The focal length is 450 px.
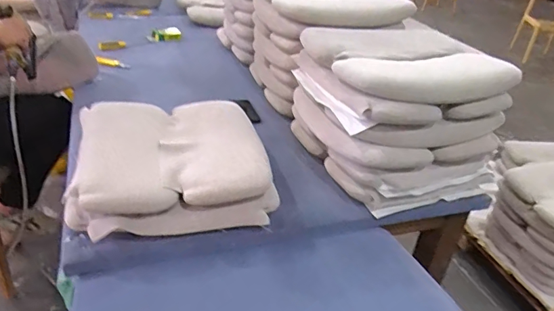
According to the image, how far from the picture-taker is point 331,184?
1.213 m

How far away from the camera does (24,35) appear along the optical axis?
1432 mm

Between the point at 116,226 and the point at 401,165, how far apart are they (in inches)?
25.60

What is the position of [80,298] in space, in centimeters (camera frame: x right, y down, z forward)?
(-39.4, 28.8, 90.7)

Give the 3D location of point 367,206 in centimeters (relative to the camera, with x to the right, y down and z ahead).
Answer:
(22.3, 12.6, 111.3)

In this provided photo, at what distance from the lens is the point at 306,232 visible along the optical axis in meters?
1.024

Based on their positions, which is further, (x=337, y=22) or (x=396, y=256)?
(x=337, y=22)

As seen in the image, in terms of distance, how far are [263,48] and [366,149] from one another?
2.352 feet

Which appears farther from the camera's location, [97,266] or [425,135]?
[425,135]

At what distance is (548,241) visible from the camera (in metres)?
1.778

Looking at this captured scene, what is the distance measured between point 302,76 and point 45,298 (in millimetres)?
1409

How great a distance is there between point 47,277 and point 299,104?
1.287 meters

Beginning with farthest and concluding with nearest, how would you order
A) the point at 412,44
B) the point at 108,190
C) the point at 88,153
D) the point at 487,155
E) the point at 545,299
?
the point at 545,299, the point at 412,44, the point at 487,155, the point at 88,153, the point at 108,190

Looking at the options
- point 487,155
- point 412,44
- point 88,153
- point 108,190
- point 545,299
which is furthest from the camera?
point 545,299

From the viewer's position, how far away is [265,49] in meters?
1.583

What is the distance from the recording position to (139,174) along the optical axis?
3.102ft

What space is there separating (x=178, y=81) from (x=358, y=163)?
3.794ft

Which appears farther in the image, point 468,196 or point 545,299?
point 545,299

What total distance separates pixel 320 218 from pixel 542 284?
1.286 meters

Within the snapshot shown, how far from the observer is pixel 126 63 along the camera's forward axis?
1.942 meters

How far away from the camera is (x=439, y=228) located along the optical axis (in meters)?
1.325

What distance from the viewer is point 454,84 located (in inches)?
40.59

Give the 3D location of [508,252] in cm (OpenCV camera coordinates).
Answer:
(101.1, 42.5, 197.5)
